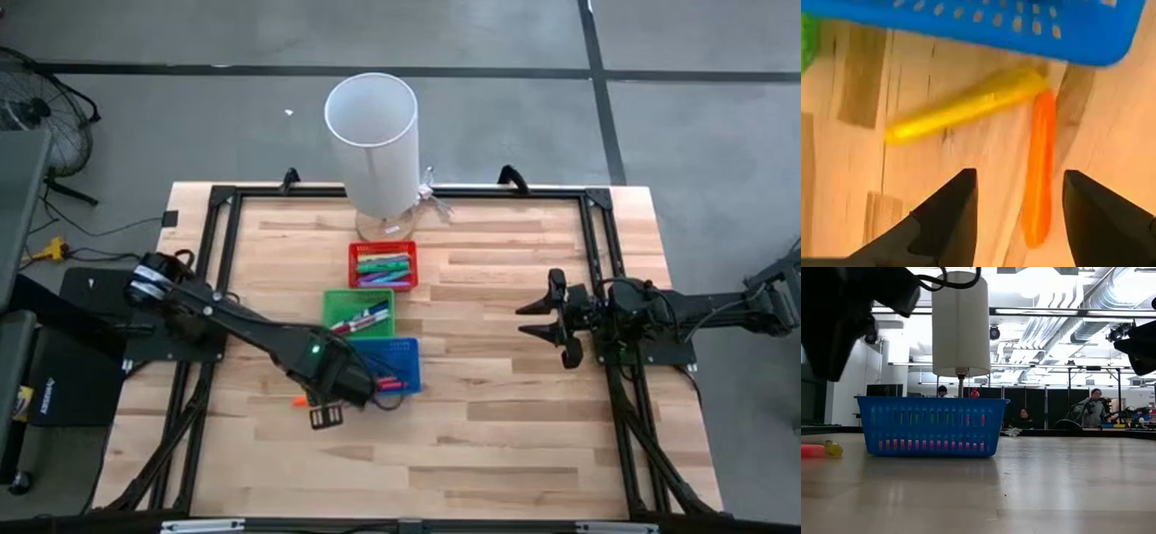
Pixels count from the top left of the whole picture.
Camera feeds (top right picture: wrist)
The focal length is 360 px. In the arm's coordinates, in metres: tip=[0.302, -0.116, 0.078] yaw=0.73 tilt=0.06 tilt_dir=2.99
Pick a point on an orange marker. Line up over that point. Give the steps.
Orange marker: at (1039, 163)
Spot straight below the gripper: (1019, 119)
Gap right in the image ≈ 0.010 m
Gap up in the image ≈ -0.023 m
Image right, in the arm's axes = (cos(yaw), sin(yaw)) = (cos(0.73), sin(0.73)) = (0.745, 0.667)
Image up, in the arm's axes = (-sin(yaw), cos(yaw)) = (-0.667, 0.745)
Move = gap right * image right + gap up * image up = 0.010 * (0.745, 0.667) + (-0.023) * (-0.667, 0.745) = (0.023, -0.010) m
New position = tip + move = (0.302, -0.116) + (0.023, -0.010) = (0.325, -0.126) m
Distance to move = sqrt(0.023^2 + (-0.010)^2) = 0.025 m
Already lined up (within 0.02 m)? 0.025 >= 0.02, so no
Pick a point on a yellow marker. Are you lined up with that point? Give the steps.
Yellow marker: at (966, 109)
Spot straight below the gripper: (1019, 119)
Gap right in the image ≈ -0.027 m
Gap up in the image ≈ 0.006 m
Image right, in the arm's axes = (cos(yaw), sin(yaw)) = (cos(0.73), sin(0.73)) = (0.745, 0.667)
Image up, in the arm's axes = (-sin(yaw), cos(yaw)) = (-0.667, 0.745)
Move = gap right * image right + gap up * image up = -0.027 * (0.745, 0.667) + 0.006 * (-0.667, 0.745) = (-0.024, -0.014) m
New position = tip + move = (0.302, -0.116) + (-0.024, -0.014) = (0.278, -0.130) m
Distance to move = sqrt((-0.024)^2 + (-0.014)^2) = 0.028 m
Lined up (within 0.02 m)? 0.028 >= 0.02, so no
